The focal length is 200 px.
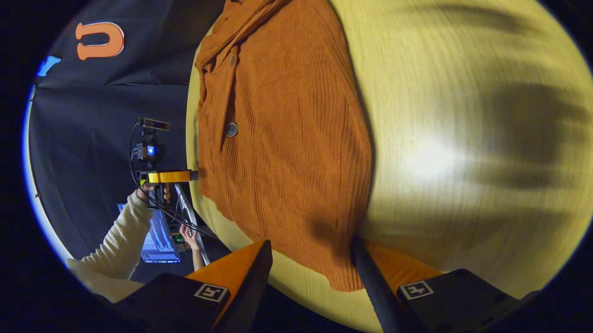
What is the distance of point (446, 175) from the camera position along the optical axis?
0.289ft

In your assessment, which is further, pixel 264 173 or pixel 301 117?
pixel 264 173

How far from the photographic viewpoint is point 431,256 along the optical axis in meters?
0.095

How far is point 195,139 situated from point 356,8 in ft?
1.782

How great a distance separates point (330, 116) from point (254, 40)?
194 mm

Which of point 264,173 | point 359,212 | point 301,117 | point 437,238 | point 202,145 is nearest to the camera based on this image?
point 437,238

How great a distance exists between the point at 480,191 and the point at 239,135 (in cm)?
26.1

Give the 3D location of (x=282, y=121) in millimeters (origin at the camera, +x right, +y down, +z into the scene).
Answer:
(-14, -48, 183)

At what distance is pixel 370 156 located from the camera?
122mm

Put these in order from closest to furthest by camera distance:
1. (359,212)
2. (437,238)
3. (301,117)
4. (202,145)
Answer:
(437,238)
(359,212)
(301,117)
(202,145)

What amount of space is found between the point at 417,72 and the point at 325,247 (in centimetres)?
16.3

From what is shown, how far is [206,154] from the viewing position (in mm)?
392

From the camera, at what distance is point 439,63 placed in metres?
0.077

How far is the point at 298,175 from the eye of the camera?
17.2 centimetres

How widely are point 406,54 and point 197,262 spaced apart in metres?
1.102

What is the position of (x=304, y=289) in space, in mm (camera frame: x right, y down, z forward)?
(5, 181, 207)

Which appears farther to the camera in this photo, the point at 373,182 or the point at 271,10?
the point at 271,10

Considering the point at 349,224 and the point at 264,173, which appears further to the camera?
the point at 264,173

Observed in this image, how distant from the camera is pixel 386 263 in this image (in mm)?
94

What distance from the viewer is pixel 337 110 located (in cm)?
13.6

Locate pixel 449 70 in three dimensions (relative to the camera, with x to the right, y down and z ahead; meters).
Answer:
(0.087, -0.062, 0.074)

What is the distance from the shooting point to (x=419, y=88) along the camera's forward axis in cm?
9.2
